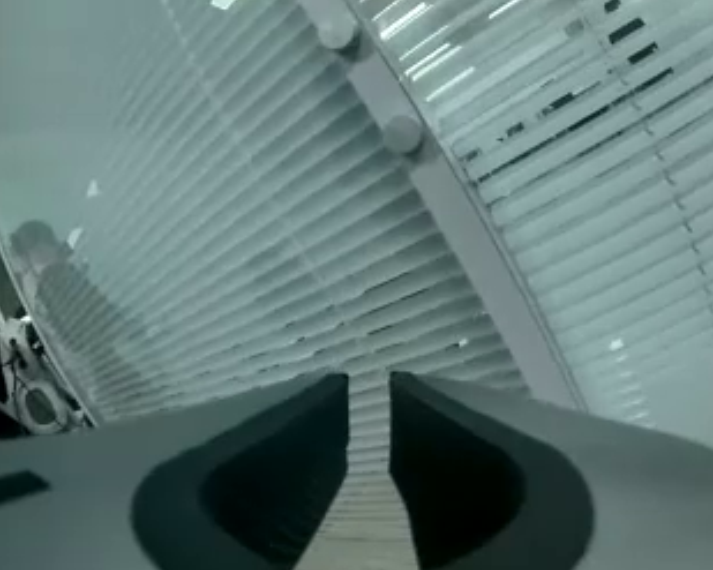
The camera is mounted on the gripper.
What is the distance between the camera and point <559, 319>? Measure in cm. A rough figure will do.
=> Roughly 30 centimeters from the viewpoint.
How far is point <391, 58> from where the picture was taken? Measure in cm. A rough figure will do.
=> About 25 centimeters.
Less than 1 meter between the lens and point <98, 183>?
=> Yes.
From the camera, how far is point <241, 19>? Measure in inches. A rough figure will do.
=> I'd say 12 inches.
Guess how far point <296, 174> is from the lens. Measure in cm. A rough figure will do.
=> About 35 centimeters.
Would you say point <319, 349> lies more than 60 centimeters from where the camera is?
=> No.
